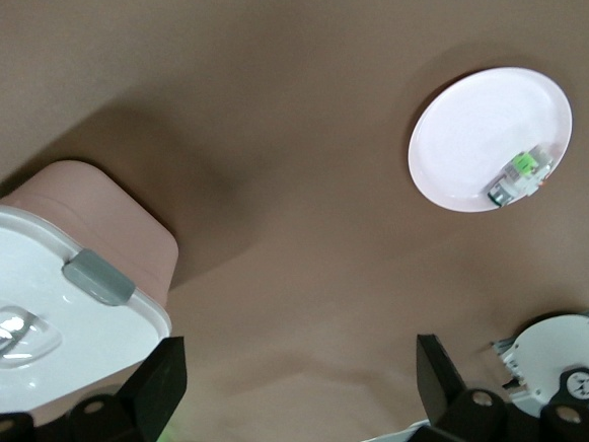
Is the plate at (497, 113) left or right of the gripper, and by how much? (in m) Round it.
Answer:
0.21 m right
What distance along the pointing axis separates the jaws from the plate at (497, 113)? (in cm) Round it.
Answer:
29 cm
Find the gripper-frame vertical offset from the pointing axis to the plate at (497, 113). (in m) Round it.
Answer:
0.13 m up
